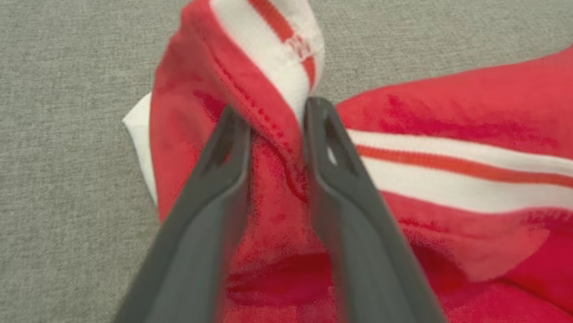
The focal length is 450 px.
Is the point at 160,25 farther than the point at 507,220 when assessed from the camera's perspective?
Yes

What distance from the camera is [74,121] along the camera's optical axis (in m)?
0.17

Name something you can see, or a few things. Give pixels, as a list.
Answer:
- striped white-and-red band (275, 20)

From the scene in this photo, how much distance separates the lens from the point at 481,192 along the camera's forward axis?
12.8cm

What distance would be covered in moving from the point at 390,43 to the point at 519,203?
0.376ft

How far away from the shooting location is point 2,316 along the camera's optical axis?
0.13m

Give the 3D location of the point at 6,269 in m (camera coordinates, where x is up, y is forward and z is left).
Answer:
(-0.034, 0.141, 0.087)

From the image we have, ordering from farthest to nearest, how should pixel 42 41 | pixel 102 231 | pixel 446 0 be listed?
1. pixel 446 0
2. pixel 42 41
3. pixel 102 231

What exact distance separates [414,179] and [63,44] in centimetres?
16.0

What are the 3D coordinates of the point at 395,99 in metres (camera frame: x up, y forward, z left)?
(0.020, 0.143, -0.035)

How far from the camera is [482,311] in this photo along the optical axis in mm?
145

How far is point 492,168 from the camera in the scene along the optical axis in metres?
0.13

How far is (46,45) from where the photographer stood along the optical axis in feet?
0.62

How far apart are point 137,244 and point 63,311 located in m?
0.03

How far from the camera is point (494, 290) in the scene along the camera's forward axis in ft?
0.49

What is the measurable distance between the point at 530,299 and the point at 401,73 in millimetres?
104

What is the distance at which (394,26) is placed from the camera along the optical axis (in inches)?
8.85

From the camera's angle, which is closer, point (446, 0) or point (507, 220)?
point (507, 220)
